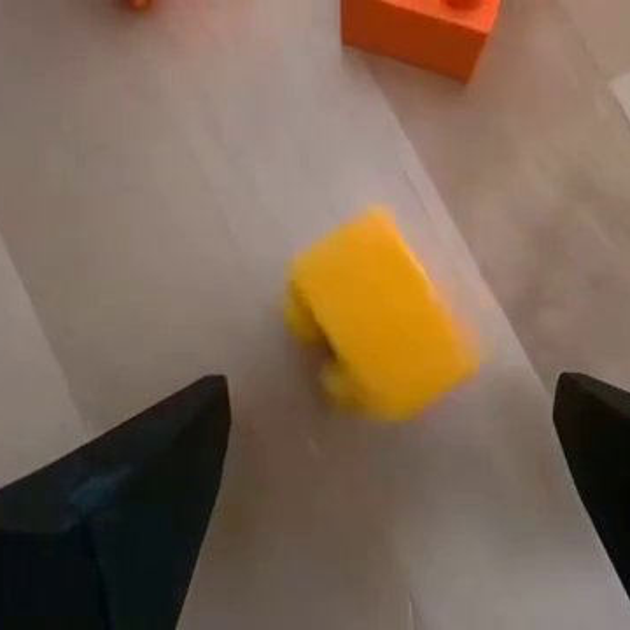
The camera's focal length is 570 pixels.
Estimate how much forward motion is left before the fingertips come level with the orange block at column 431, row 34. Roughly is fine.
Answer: 4 cm.
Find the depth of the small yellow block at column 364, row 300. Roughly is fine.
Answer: 10 cm.
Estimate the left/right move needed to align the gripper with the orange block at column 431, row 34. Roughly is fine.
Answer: Right: 1 cm.
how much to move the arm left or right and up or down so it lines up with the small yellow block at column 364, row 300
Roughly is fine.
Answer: Left: 1 cm; up: 2 cm.
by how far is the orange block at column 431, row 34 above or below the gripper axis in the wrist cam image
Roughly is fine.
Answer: Up: 7 cm.
